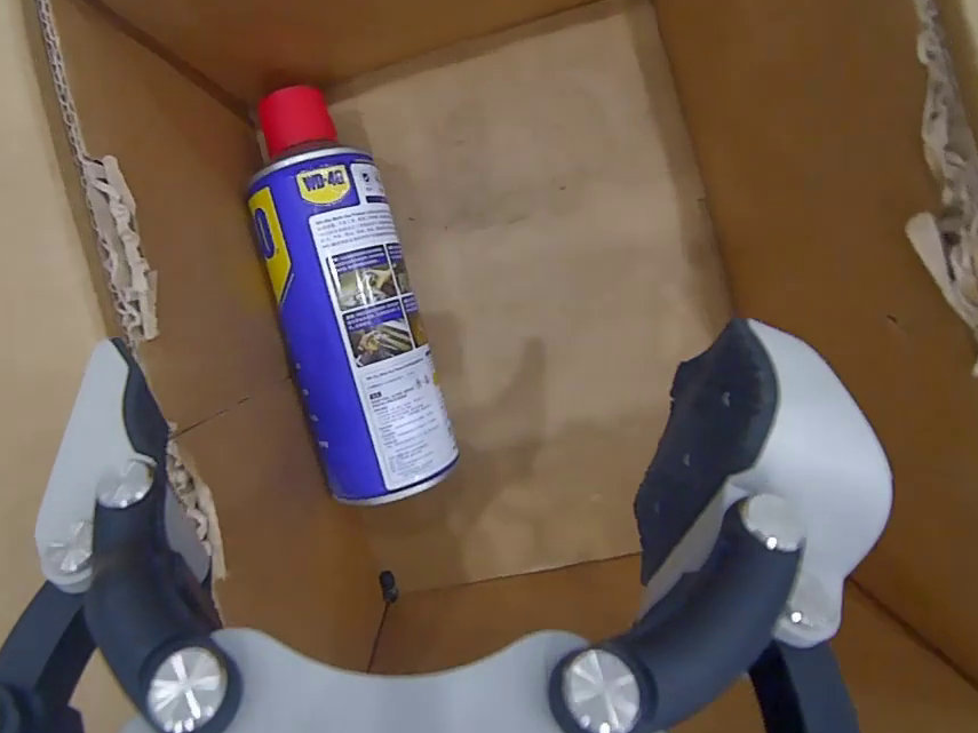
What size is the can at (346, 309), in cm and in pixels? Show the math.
Real size ~ 19.2 cm
Opposite edges: (285, 88), (399, 499)
Size in the image = sqrt((399 - 285)**2 + (499 - 88)**2) = 427 px
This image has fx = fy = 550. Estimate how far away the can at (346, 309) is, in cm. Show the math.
Distance = focal length * real size / size in the image = 550 * 19.2 / 427 = 24.7 cm
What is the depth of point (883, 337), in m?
0.168
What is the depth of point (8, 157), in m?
0.148
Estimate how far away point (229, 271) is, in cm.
22.3
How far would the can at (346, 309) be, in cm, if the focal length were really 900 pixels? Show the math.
Distance = focal length * real size / size in the image = 900 * 19.2 / 427 = 40.5 cm
